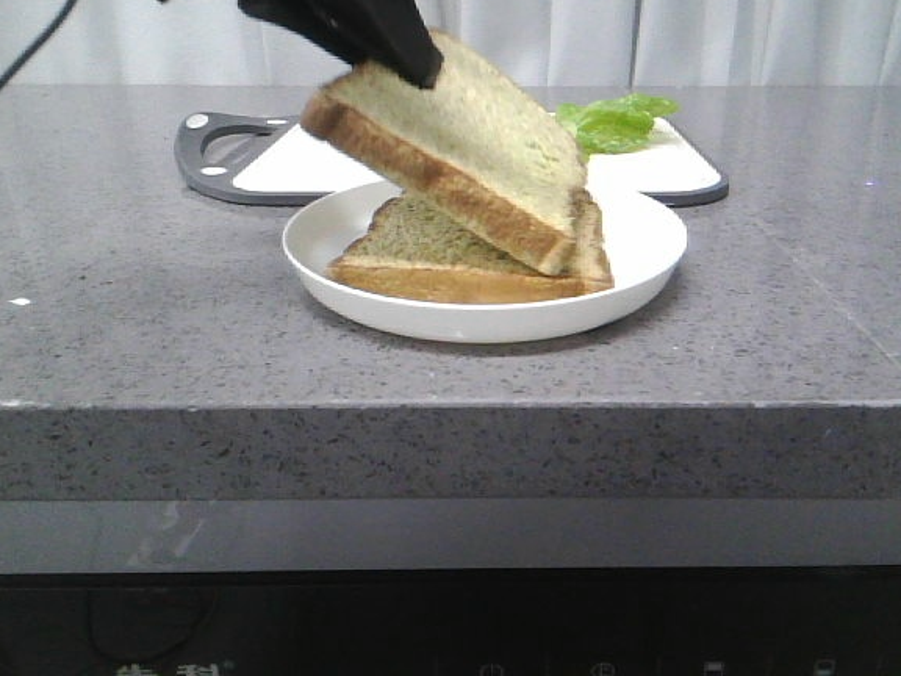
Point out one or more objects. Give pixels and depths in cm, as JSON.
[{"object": "green lettuce leaf", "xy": [613, 122], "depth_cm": 54.6}, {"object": "white round plate", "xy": [645, 241], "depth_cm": 37.9}]
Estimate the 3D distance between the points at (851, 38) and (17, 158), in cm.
94.5
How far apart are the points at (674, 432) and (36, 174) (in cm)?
86.3
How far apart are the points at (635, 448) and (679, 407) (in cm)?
2.1
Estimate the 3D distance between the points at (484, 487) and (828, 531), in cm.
14.4
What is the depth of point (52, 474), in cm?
26.8
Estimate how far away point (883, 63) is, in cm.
83.9
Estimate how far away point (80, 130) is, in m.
0.867
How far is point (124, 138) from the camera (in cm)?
88.2
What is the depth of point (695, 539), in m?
0.308
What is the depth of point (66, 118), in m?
0.862
